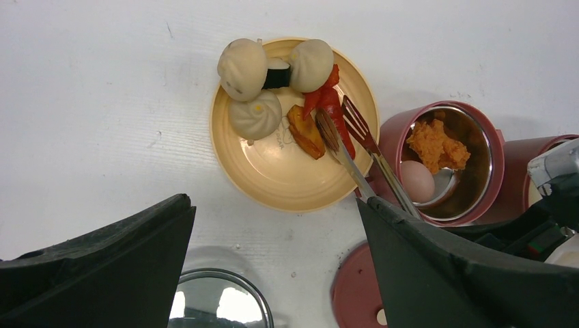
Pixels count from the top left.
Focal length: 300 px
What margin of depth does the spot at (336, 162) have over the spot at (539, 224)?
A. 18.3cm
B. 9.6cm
A

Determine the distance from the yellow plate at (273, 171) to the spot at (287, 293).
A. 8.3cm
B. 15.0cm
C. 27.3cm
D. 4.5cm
B

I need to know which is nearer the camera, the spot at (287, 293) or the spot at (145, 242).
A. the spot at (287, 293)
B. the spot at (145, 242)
B

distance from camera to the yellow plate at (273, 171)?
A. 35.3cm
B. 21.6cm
A

